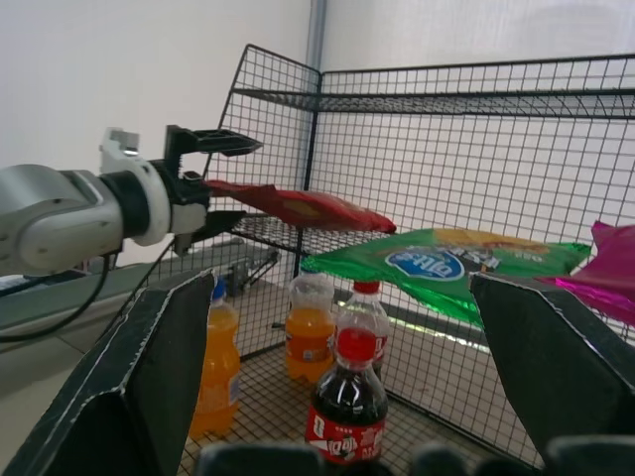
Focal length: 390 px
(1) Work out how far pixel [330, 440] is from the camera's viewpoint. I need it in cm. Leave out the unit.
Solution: 30
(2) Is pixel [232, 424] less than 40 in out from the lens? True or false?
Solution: true
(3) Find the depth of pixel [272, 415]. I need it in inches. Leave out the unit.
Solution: 16
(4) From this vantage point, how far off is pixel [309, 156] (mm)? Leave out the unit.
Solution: 576
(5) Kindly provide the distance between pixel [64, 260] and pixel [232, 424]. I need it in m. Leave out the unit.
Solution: 0.24
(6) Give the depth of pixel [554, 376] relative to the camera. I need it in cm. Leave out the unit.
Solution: 7
